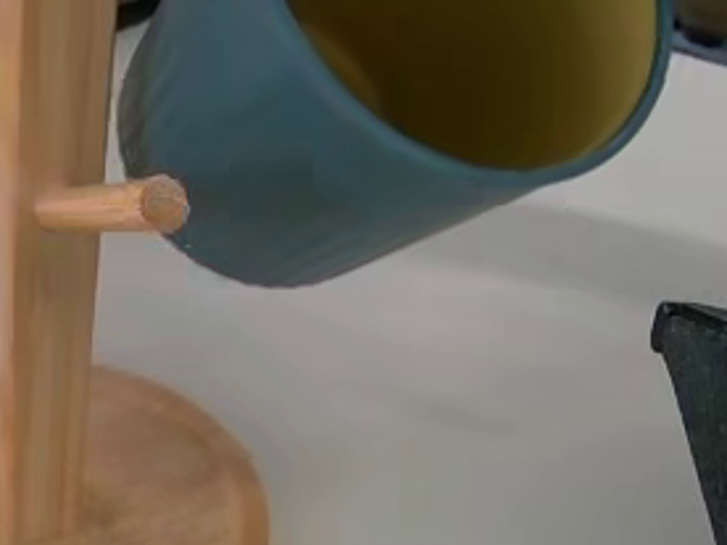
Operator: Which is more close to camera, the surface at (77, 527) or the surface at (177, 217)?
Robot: surface at (177, 217)
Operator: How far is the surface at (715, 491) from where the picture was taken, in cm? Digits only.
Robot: 9.7
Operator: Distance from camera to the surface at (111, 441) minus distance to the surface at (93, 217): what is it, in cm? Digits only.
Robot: 11.4
